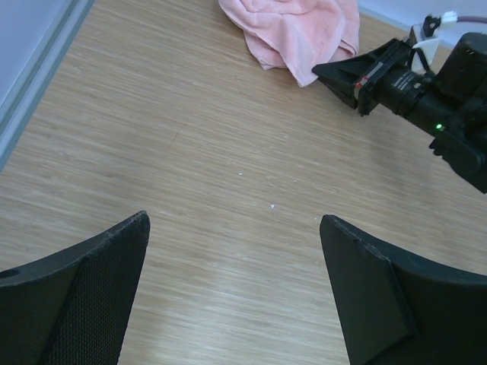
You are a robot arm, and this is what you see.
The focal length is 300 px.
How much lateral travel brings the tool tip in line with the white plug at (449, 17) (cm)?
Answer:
right by 28
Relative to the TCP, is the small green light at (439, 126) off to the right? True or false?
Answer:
True.
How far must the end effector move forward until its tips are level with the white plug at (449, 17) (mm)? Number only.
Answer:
341
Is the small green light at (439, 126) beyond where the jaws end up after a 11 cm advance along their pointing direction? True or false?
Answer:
True.
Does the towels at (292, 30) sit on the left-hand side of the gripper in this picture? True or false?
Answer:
False.
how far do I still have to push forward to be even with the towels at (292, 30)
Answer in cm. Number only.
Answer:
38
